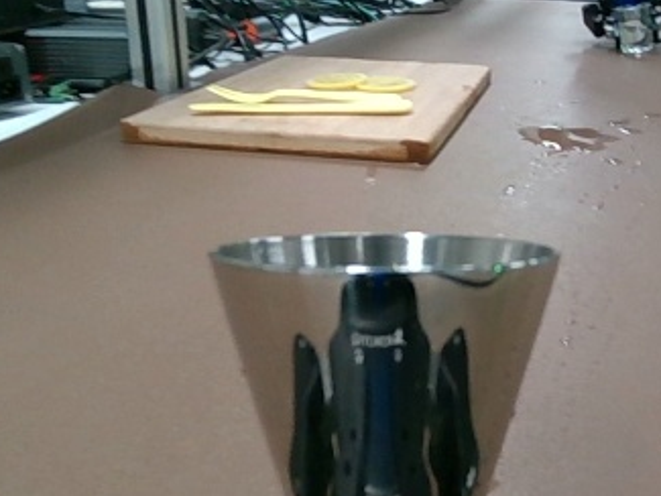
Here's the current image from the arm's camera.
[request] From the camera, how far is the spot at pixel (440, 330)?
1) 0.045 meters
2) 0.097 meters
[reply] 2)
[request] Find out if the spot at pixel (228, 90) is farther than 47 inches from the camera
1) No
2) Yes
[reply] 1)
